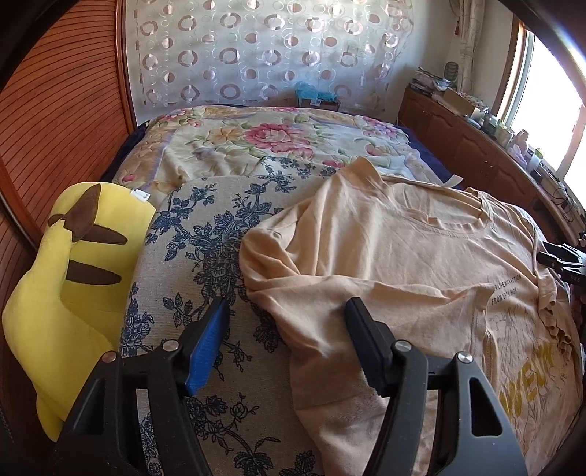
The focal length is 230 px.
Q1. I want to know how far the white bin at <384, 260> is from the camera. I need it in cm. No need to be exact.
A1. not found

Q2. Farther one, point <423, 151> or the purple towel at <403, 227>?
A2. not in this picture

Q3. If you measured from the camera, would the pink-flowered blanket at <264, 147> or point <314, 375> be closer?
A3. point <314, 375>

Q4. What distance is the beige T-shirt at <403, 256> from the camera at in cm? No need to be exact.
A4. 15 centimetres

